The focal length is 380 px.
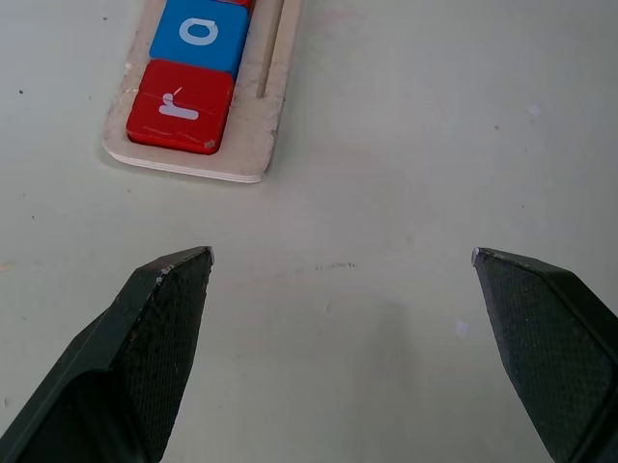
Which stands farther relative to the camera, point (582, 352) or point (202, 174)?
point (202, 174)

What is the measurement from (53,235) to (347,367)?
0.108 m

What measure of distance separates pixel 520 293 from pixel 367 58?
11.7 cm

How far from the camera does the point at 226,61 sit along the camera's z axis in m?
0.141

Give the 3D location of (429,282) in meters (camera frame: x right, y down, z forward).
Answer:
(0.042, 0.017, 0.131)

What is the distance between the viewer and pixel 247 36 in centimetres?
15.1

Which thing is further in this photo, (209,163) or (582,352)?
(209,163)

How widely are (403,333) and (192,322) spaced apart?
0.070 m

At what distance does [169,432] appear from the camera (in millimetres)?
74

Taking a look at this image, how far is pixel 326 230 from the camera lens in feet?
0.443

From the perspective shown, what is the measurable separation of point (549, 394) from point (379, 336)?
59 mm

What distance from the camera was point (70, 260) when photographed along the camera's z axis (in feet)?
0.415

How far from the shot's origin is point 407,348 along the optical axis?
124mm

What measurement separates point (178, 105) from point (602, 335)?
5.30 inches

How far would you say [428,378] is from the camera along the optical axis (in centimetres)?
11.9

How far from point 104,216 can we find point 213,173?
4.1 cm

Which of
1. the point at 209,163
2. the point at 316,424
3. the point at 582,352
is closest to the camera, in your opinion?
the point at 582,352

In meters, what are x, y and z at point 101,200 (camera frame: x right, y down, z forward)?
(-0.073, -0.012, 0.133)

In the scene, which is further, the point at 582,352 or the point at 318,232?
the point at 318,232

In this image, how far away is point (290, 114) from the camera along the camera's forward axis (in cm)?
14.7

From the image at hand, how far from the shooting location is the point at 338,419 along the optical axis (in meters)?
0.115

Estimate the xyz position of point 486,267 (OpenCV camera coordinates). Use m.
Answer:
(0.044, 0.009, 0.095)

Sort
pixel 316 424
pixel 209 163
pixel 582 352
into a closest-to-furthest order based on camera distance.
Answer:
pixel 582 352, pixel 316 424, pixel 209 163
